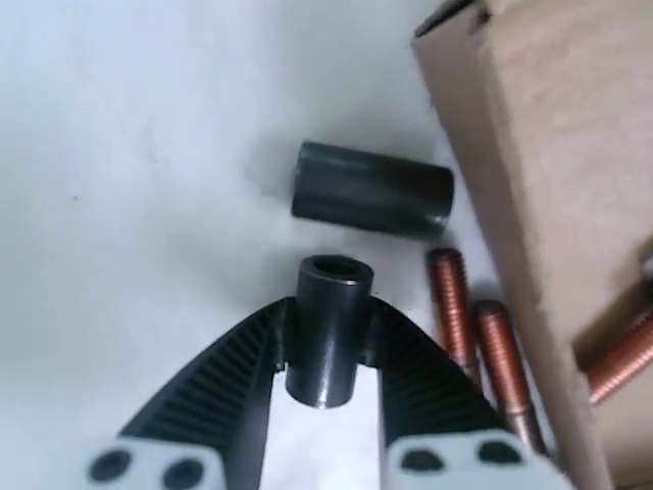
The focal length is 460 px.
I'd like to know the distance between the box at (551, 153) and the sleeve at (329, 337). [metres] No need to be exact. Answer in JSON. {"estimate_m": 0.08}
Calculate the distance from the spot at pixel (323, 353) to the spot at pixel (337, 142). [metres] No need to be exact. Answer in JSON. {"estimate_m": 0.06}
What distance separates the box at (551, 153) from the camera (metres)? No need to be exact. Answer in JSON. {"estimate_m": 0.13}
Guess how far the spot at pixel (189, 74) is from the lens. [metres] No need to be exact. Answer in JSON. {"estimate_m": 0.12}
